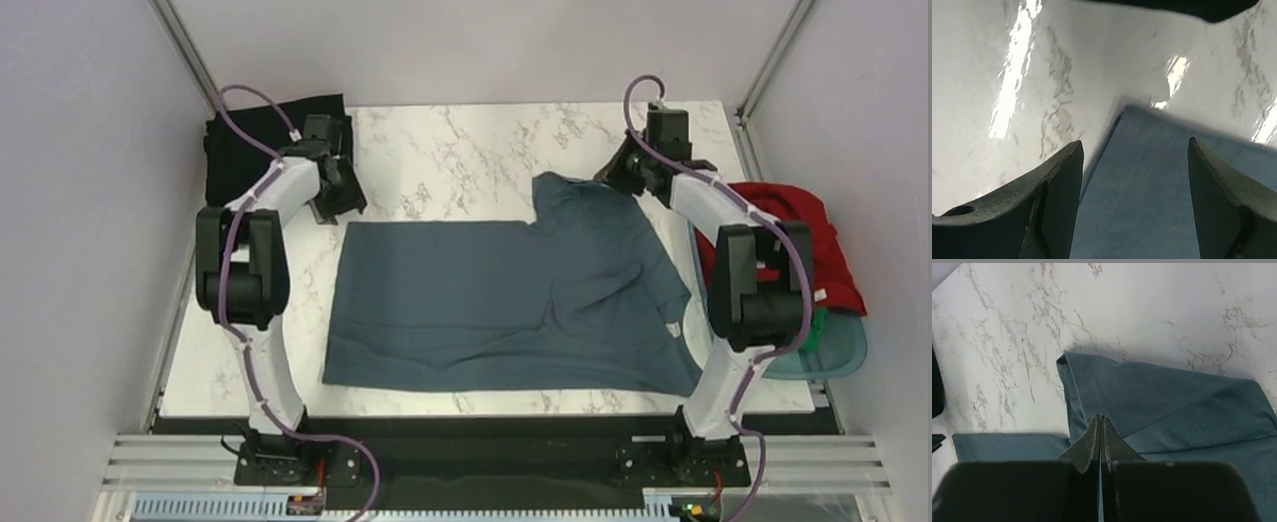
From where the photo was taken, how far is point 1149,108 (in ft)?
0.57

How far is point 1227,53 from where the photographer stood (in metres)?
0.16

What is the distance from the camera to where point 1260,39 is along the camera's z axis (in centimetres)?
15.6

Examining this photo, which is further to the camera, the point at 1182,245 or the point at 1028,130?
the point at 1182,245

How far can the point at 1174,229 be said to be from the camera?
0.21 m

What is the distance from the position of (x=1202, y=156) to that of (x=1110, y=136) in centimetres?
7.2

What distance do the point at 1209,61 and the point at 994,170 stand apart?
13.1 cm

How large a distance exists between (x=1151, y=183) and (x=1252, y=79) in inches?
3.26

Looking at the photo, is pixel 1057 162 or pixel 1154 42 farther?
pixel 1154 42

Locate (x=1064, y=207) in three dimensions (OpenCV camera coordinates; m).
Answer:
(-0.013, 0.026, 0.115)

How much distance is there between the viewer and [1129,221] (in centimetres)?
21.0

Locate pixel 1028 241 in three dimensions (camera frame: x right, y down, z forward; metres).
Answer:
(-0.018, 0.026, 0.081)

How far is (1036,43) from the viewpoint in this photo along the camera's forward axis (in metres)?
0.16

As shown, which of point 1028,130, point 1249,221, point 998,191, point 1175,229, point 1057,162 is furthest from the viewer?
point 1175,229

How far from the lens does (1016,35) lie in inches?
6.07

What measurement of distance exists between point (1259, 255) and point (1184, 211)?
153 millimetres

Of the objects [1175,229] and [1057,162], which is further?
[1175,229]

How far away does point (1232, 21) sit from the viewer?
0.498 ft

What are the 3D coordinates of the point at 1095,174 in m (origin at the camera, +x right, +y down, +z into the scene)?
(-0.005, 0.026, 0.192)

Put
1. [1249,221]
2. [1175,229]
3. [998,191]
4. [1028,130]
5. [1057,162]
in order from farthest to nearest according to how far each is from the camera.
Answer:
[1175,229], [1028,130], [1057,162], [998,191], [1249,221]

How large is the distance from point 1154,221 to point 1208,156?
0.348 ft

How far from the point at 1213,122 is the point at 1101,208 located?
3.33 inches

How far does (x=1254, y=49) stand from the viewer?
15.8 centimetres
